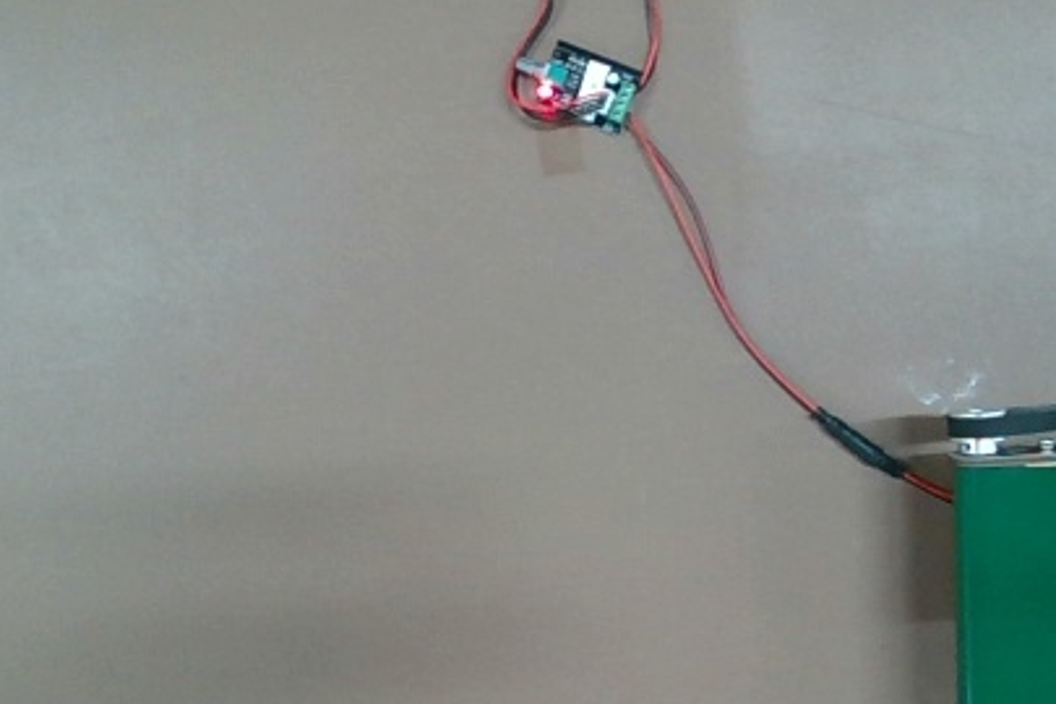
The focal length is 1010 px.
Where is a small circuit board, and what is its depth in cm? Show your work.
Location: (585, 87)
Edge pixels: (534, 70), (629, 106)
Size in the image = √((629 − 534)² + (106 − 70)²) = 102 px
Real size ≈ 5.4 cm
Distance = focal length × real size / size in the image = 1010 × 5.4 / 102 = 53.5 cm
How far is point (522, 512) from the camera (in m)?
0.58
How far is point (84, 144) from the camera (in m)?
0.56
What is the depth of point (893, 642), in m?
0.58
